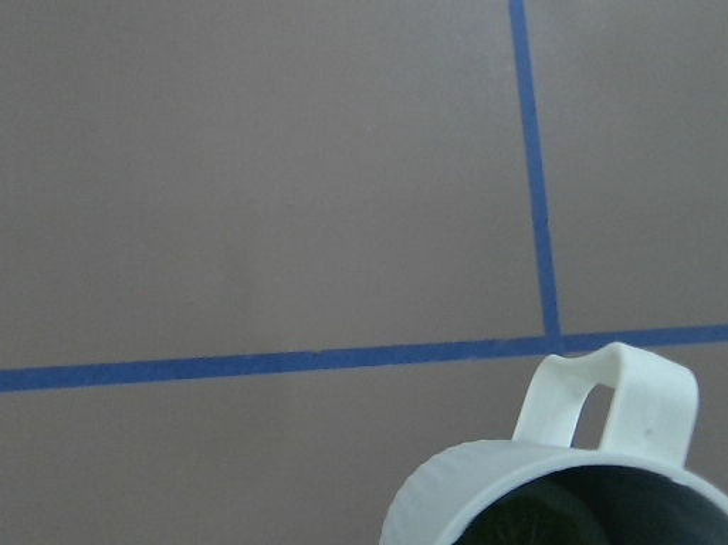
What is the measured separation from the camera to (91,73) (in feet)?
1.03

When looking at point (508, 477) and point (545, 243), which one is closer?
point (508, 477)

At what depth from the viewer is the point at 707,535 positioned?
6.33 inches

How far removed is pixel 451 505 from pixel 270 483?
164 mm

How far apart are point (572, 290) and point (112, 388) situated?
0.767ft

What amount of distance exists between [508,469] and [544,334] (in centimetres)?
19.9

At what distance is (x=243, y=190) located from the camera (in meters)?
0.32

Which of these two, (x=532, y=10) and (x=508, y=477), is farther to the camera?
(x=532, y=10)

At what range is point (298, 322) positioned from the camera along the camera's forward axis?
0.32 meters

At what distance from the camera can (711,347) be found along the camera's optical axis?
0.36 m

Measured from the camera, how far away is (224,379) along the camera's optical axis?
30.4 cm

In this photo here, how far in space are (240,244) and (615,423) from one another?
0.20 meters

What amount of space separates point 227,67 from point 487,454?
0.23 meters

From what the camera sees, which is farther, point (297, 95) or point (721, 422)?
point (721, 422)

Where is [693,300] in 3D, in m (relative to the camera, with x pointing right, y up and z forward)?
(0.181, -0.015, 0.367)

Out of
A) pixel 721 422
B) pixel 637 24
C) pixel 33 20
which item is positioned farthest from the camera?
pixel 637 24

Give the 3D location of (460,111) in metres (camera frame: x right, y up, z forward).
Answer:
(0.052, 0.086, 0.354)

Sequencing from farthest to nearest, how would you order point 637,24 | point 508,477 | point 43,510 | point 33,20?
point 637,24 > point 33,20 > point 43,510 > point 508,477

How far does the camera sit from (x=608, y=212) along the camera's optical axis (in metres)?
0.36

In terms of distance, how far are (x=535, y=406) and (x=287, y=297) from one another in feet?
0.47

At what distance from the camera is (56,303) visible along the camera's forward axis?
0.29 m

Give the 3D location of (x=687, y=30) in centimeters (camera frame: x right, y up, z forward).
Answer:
(19.4, 14.5, 39.6)

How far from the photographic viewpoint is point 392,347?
12.81 inches
